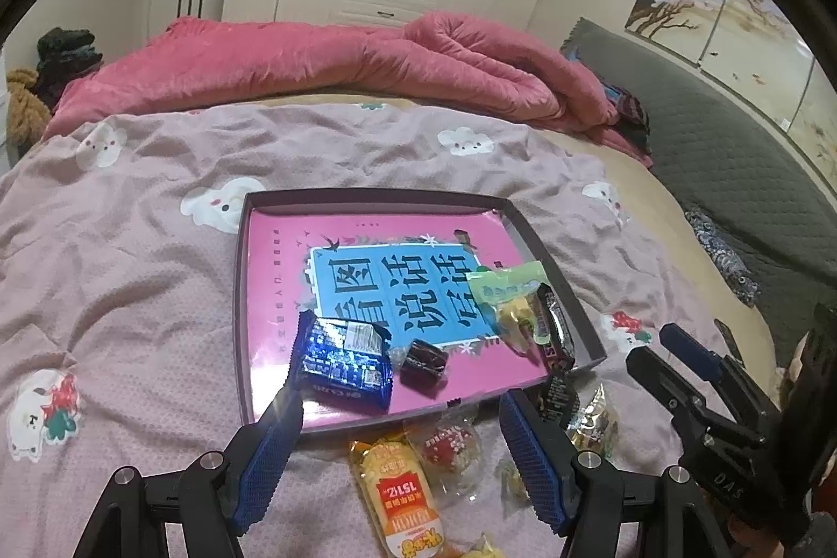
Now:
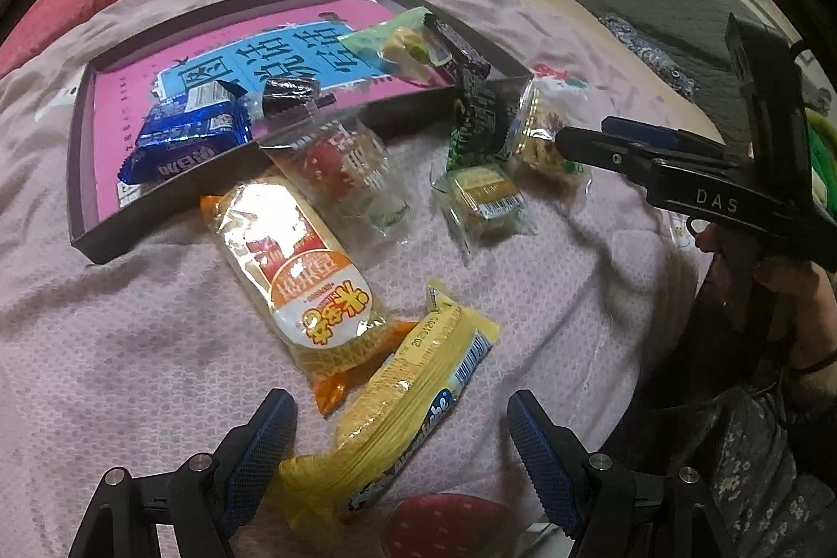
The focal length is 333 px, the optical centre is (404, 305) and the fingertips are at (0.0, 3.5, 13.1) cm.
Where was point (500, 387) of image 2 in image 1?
out of view
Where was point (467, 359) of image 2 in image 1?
out of view
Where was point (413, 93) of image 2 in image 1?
[513, 385]
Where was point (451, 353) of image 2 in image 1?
out of view
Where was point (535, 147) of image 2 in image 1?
[581, 442]
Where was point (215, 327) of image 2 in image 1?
[337, 522]
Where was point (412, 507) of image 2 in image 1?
out of view
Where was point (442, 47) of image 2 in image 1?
[546, 324]
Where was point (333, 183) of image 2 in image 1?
[443, 467]
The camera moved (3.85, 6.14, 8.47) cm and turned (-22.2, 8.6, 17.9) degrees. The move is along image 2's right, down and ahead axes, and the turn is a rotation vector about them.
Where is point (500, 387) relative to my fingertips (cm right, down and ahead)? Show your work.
In image 1: out of view, so can't triangulate
Depth ≈ 13.2 cm
Right of the camera ≈ 4.0 cm
Down from the camera ≈ 3.4 cm
From the fingertips = (right, down, depth) − fingertips = (4.0, 3.4, 13.2) − (0.0, 3.5, 13.1) = (4.0, -0.1, 0.1) cm
Between the fingers? maybe
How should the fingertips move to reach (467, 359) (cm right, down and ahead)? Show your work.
In image 1: out of view, so can't triangulate
Depth ≈ 11.9 cm
Right of the camera = (x − centre x) × depth ÷ focal length = (467 − 404) × 11.9 ÷ 333 = 2.3 cm
Down from the camera = (y − centre y) × depth ÷ focal length = (359 − 305) × 11.9 ÷ 333 = 1.9 cm
From the fingertips = (right, down, depth) − fingertips = (2.3, 1.9, 11.9) − (0.0, 3.5, 13.1) = (2.3, -1.6, -1.2) cm
Between the fingers? maybe
